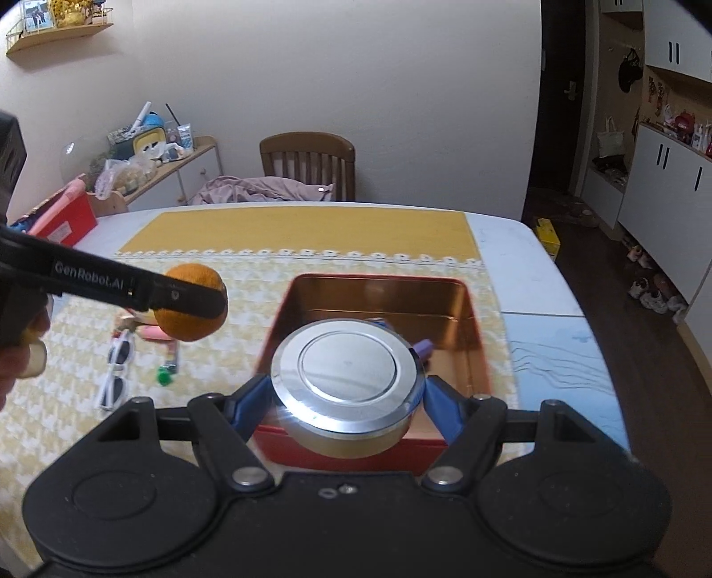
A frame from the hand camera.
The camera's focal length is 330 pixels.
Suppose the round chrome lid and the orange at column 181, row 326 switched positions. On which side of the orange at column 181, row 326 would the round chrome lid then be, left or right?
Left

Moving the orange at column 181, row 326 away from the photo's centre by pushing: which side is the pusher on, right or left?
Right

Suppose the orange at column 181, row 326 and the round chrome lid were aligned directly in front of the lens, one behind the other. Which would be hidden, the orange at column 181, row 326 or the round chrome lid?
The orange

